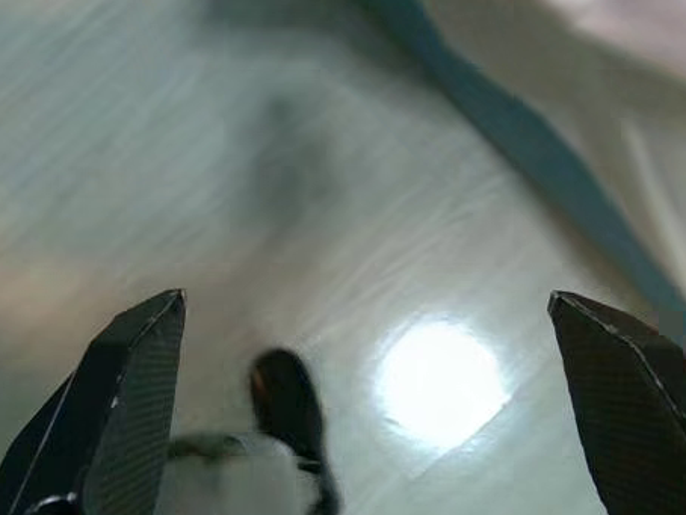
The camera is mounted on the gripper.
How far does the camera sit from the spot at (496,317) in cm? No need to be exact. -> 66
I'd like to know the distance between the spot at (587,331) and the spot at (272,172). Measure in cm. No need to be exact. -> 60
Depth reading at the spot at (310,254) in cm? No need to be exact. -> 67
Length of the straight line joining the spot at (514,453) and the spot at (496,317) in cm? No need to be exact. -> 14
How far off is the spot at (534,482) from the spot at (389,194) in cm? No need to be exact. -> 34
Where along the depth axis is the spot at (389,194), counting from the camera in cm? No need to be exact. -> 67
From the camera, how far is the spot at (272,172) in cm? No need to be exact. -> 67
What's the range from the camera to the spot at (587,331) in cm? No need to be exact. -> 10
